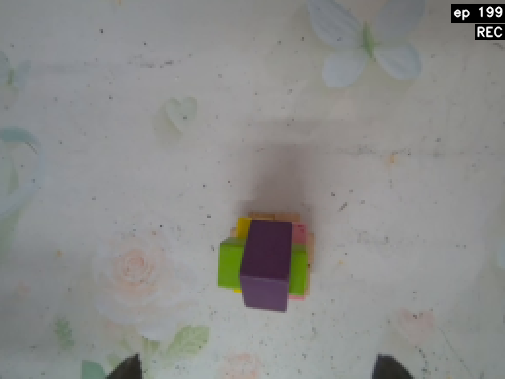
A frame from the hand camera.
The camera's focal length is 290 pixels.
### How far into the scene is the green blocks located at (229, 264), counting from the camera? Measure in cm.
20.1 cm

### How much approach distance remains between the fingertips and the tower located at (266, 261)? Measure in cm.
8.1 cm

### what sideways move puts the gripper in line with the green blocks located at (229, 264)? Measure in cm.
1.8 cm left

